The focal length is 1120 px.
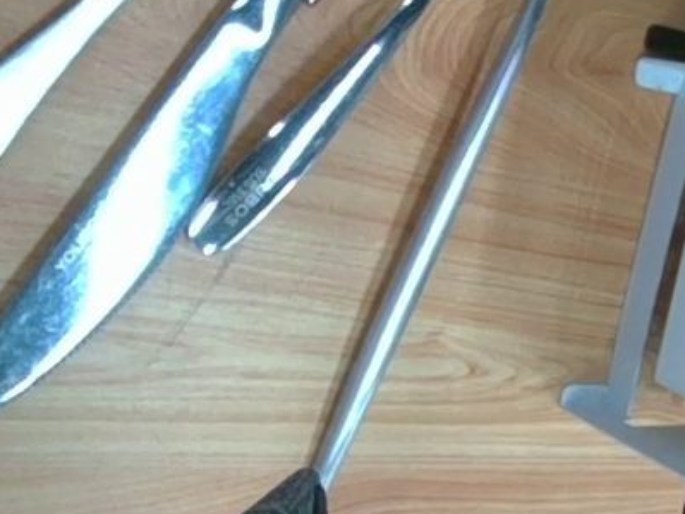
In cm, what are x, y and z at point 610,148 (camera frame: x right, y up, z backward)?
(7.9, 3.2, -32.3)

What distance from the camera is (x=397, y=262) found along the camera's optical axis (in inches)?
11.84

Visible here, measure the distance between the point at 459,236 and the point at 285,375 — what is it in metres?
0.061

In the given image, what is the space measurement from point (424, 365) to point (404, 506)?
0.044m

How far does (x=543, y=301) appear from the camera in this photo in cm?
32.7

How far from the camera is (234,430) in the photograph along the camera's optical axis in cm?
29.2

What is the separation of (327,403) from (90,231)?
0.080 meters

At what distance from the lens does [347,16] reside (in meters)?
0.277

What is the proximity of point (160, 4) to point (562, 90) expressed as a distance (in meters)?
0.114

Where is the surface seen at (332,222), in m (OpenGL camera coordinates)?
(-0.002, 0.008, -0.289)

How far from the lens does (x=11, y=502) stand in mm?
270

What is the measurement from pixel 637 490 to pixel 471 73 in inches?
6.28

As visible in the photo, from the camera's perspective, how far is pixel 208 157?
268mm

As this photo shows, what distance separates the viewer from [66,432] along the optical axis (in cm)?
27.1

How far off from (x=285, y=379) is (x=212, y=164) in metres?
0.061

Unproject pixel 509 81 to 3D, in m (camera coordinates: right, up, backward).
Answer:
(0.045, 0.046, -0.297)

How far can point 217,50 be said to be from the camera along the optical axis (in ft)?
0.863

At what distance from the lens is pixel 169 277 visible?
0.273 m
